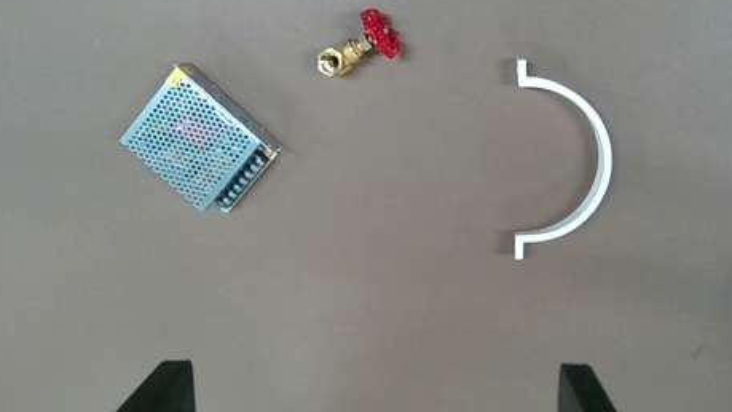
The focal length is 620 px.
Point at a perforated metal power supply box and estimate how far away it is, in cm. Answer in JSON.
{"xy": [195, 136], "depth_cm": 61.5}
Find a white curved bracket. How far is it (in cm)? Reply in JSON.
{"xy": [525, 237], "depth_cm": 61.3}
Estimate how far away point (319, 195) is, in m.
0.649
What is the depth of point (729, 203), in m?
0.615
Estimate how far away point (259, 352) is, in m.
0.689
